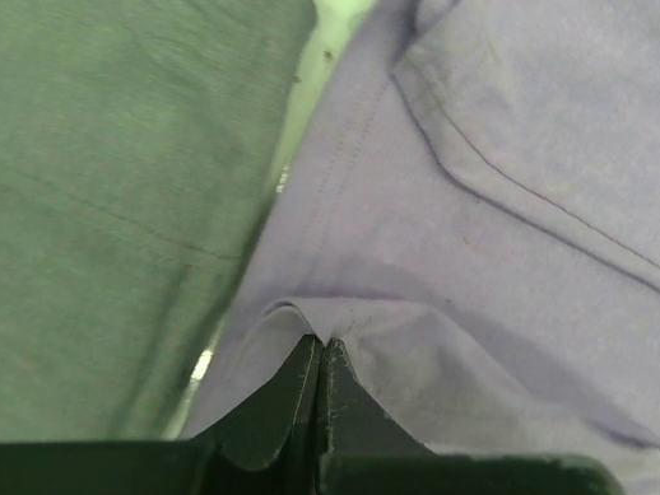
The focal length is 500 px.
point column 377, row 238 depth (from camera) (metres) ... 0.18
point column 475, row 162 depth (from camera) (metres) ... 0.18
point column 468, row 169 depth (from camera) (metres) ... 0.18
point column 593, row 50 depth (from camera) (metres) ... 0.18
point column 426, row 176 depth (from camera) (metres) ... 0.18
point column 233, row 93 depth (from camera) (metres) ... 0.15
